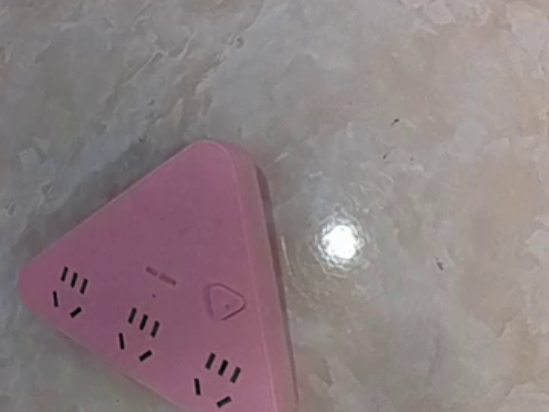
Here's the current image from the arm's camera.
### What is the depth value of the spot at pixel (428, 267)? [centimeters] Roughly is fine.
25 centimeters

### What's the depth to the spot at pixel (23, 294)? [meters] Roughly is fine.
0.25 meters

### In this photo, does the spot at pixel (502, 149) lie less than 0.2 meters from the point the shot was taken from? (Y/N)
N

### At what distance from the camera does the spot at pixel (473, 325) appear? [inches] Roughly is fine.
10 inches

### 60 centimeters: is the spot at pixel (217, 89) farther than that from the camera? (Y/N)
N

